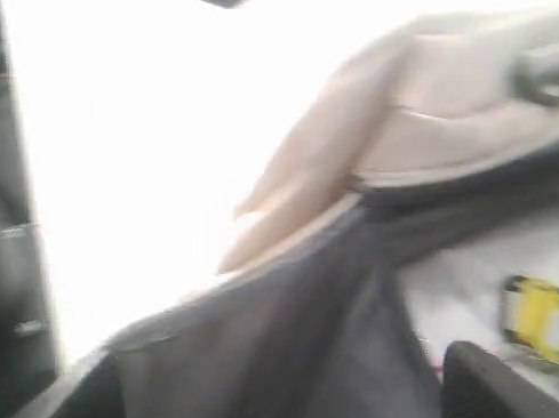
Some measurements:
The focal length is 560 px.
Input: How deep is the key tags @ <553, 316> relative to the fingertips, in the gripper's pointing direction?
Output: 212 millimeters
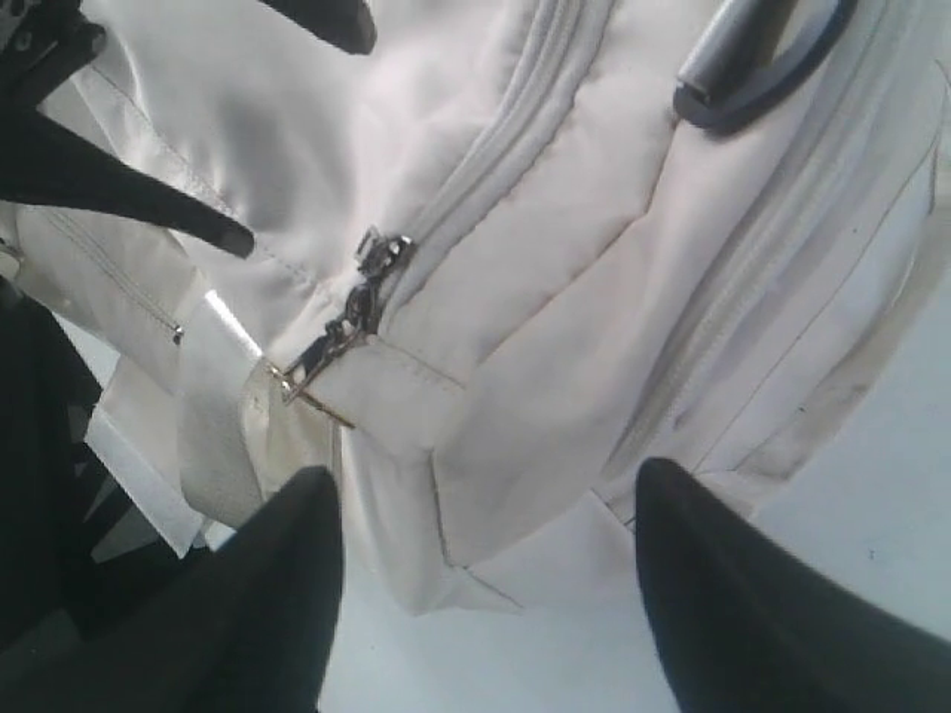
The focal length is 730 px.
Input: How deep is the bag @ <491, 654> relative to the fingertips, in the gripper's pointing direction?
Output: 143 millimeters
